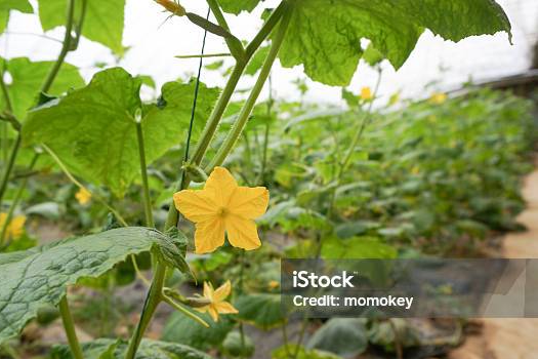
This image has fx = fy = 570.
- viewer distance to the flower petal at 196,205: 11.9 inches
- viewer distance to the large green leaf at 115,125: 15.2 inches
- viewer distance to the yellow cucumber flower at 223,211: 12.3 inches
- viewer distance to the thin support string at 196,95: 13.6 inches
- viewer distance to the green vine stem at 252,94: 12.8 inches
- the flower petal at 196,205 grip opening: 0.7 inches
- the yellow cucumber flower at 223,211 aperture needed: 1.9 inches
